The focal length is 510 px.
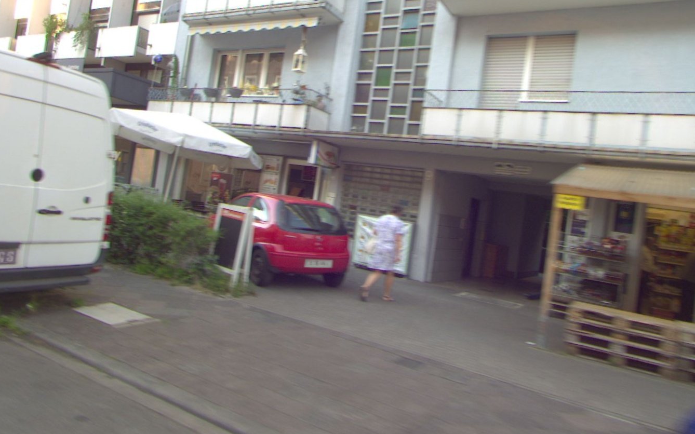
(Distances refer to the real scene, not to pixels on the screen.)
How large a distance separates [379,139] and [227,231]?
13.2ft

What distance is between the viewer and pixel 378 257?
829cm

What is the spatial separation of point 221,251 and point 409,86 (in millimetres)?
6045

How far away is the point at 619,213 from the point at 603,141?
68.3 inches

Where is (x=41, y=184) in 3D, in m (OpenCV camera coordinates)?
(-3.11, -0.32, 5.26)

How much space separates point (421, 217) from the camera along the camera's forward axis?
11095 millimetres

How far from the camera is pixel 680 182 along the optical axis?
278 inches

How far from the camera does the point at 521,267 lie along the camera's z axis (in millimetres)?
15600

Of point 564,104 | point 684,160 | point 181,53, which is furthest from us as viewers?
point 181,53

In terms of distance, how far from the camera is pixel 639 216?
9.06m

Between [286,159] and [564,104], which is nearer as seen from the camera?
[564,104]

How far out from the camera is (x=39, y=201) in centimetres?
523

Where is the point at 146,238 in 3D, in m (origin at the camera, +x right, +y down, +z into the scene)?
(-3.06, 0.31, 7.88)

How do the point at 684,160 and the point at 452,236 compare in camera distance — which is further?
the point at 452,236

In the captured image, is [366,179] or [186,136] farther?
[366,179]

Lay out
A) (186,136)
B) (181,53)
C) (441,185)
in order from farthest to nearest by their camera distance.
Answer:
(181,53), (441,185), (186,136)

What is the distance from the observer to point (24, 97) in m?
5.05

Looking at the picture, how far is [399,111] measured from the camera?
11.4 meters

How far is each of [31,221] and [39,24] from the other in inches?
1258

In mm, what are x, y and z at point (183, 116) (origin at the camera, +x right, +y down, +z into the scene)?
(-3681, -2170, 11458)

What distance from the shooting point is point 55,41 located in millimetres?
27707

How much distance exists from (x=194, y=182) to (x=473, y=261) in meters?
8.87

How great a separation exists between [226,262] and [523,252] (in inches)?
426
